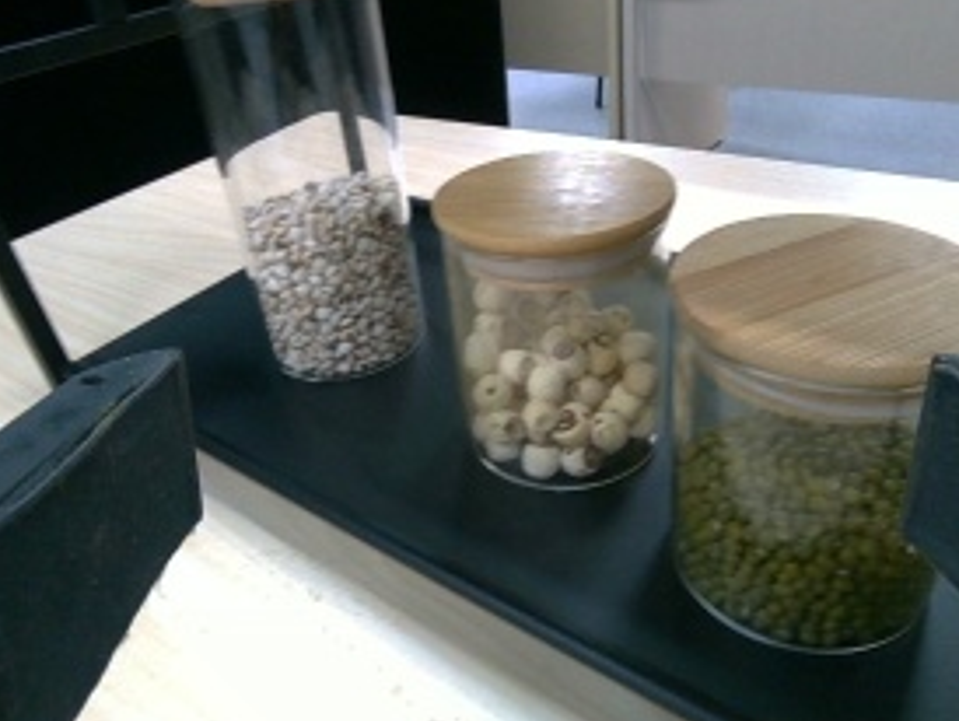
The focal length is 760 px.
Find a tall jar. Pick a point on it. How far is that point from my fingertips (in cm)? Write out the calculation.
Where the fingertips would meet: at (535, 371), depth ≈ 11.2 cm
Tall jar: at (313, 152), depth ≈ 28.9 cm
Forward = object depth - fingertip depth = 28.9 - 11.2 = 17.7 cm
Right of the fingertips ≈ -7.0 cm
Down from the fingertips ≈ -7.3 cm
Straight-line distance = sqrt(forward^2 + right^2 + down^2) = sqrt(17.7^2 + (-7.0)^2 + (-7.3)^2) = 20.4 cm
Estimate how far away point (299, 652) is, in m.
0.223
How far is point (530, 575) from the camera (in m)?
0.232
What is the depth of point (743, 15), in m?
1.655
